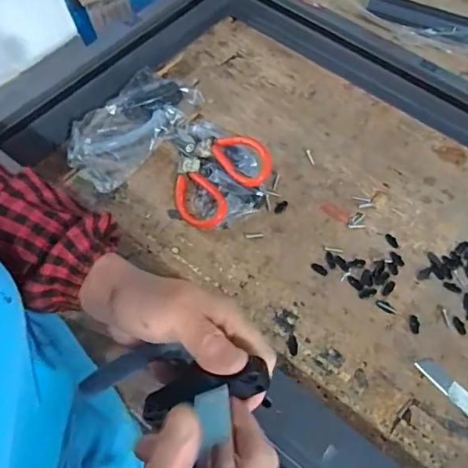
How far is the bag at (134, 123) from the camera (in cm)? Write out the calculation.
Edge pixels: (178, 80), (81, 178)
True span ≈ 19.5 cm
Span in the image = √((178 − 81)² + (178 − 80)²) = 138 px
Focal length ≈ 450 px
Depth = focal length × true span ÷ span in the image = 450 × 19.5 ÷ 138 = 63.6 cm
